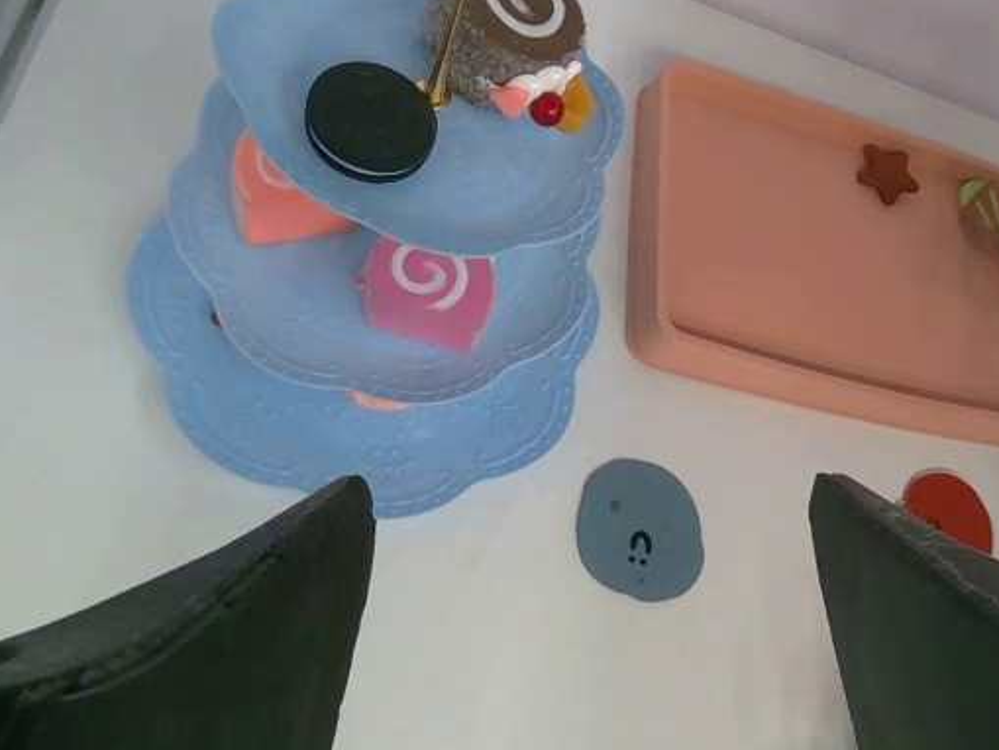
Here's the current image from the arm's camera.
Would nudging the black cookie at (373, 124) a little to the right in the camera's view make the gap between the black cookie and the gripper smaller or larger?
smaller
From the camera's view, which way should the gripper move to get away from the black cookie: right or left?
right
